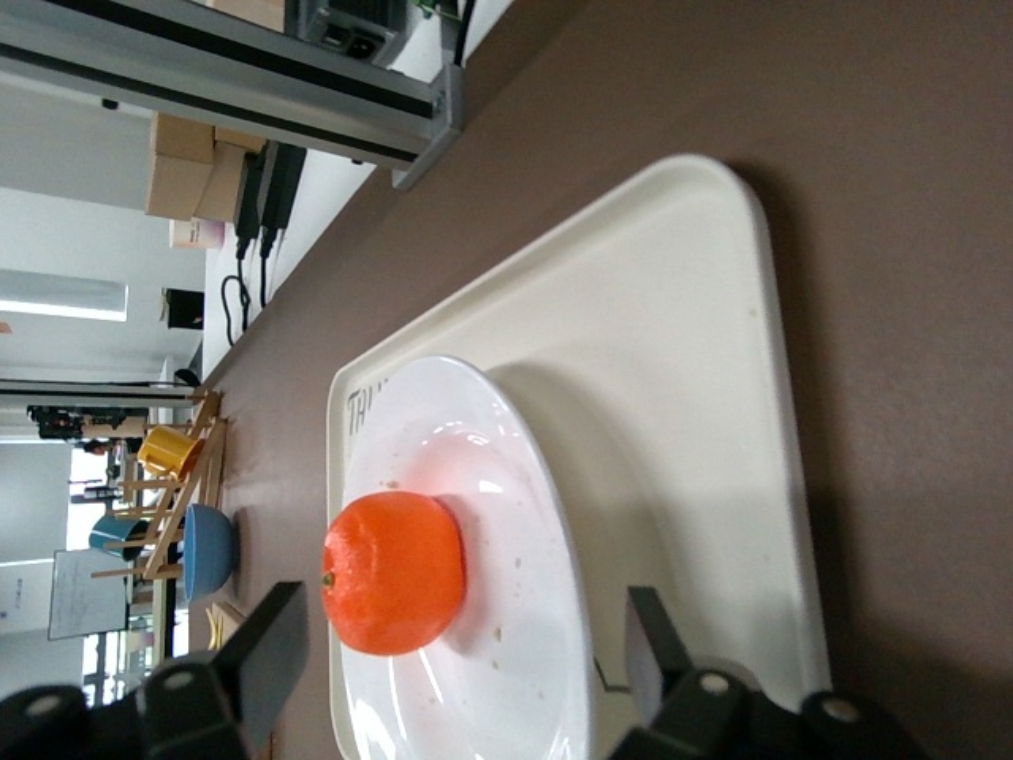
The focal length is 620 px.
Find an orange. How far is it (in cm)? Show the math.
Pixel: (391, 592)
Edge pixels: (393, 491), (393, 654)
Apparent size = 654 − 491 = 163 px
Physical size ≈ 7.2 cm
Depth = focal length × physical size ÷ apparent size = 620 × 7.2 ÷ 163 = 27.4 cm
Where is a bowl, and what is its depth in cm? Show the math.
Pixel: (209, 534)
Edge pixels: (209, 507), (209, 592)
Apparent size = 592 − 507 = 85 px
Physical size ≈ 11.4 cm
Depth = focal length × physical size ÷ apparent size = 620 × 11.4 ÷ 85 = 83.2 cm
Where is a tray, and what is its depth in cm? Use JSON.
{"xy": [627, 331], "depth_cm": 21.2}
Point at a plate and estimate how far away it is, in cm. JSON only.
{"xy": [500, 689], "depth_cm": 26.9}
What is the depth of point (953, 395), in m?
0.132
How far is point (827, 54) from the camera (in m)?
0.158
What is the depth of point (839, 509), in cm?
15.1
